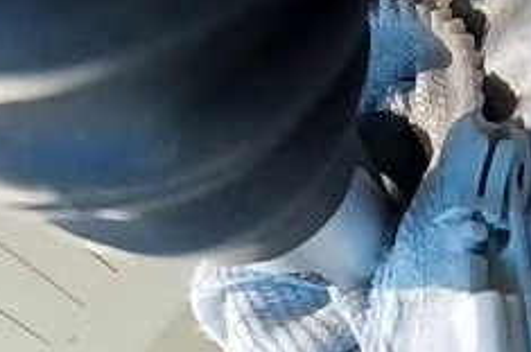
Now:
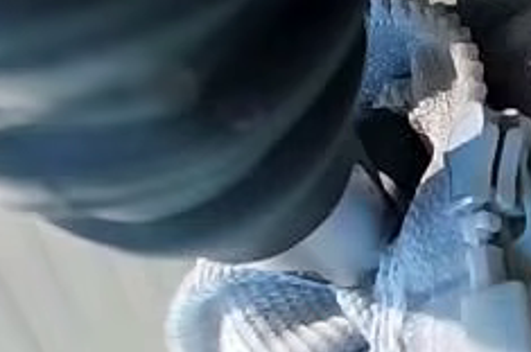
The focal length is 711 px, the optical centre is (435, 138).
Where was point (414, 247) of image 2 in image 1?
moved
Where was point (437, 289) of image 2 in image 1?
moved
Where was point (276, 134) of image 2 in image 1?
on the gripper
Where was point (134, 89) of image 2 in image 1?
on the gripper
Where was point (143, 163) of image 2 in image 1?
on the gripper
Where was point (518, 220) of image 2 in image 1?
moved
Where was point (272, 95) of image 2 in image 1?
on the gripper
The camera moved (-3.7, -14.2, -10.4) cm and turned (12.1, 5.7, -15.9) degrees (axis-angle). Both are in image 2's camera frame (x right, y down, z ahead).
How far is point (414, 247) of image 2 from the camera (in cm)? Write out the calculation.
In image 1: it moved, so can't triangulate
Depth ≈ 9.5 cm
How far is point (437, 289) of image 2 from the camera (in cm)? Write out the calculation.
In image 1: it moved, so can't triangulate
Depth ≈ 9.3 cm
